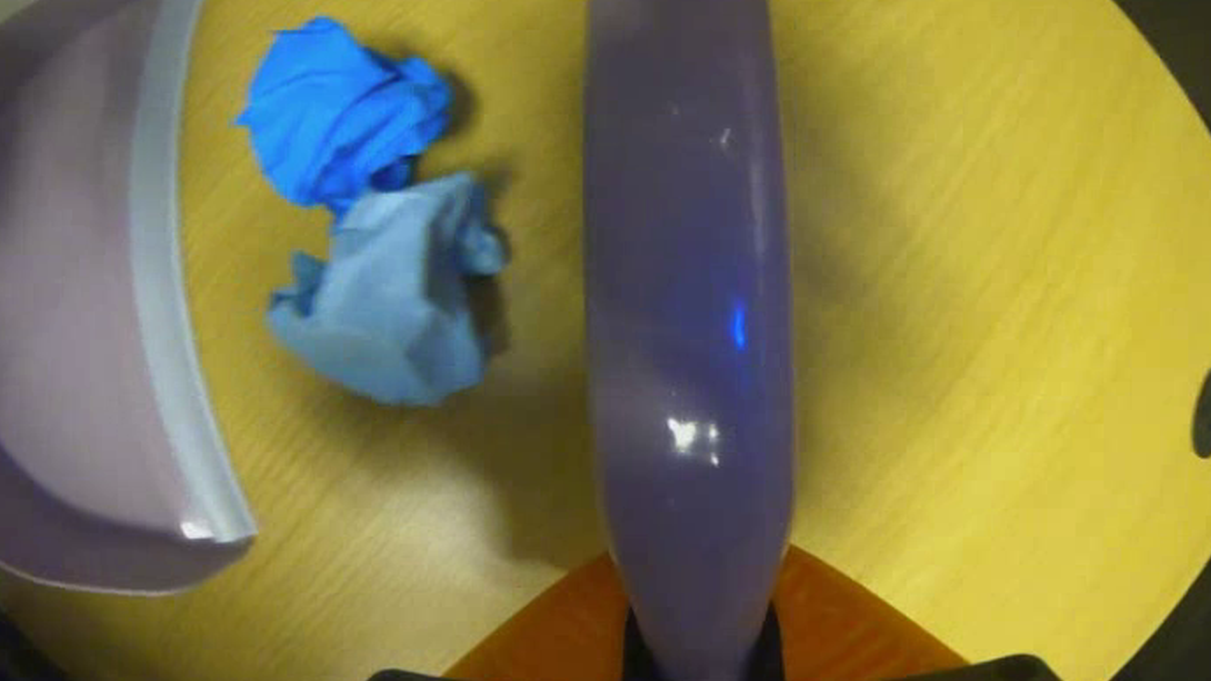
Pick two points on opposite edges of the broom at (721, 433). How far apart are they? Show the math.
Actual size ≈ 3.6 cm
Endpoints: (593, 438), (794, 431)
Apparent size = √((794 - 593)² + (438 - 431)²) = 201 px
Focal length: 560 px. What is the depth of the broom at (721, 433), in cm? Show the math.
Depth = focal length · actual size / apparent size = 560 · 3.6 / 201 = 10.0 cm
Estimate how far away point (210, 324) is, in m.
0.104
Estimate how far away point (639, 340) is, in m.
0.094
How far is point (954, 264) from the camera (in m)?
0.143
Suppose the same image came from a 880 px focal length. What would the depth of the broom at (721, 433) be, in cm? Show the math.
Depth = focal length · actual size / apparent size = 880 · 3.6 / 201 = 15.8 cm
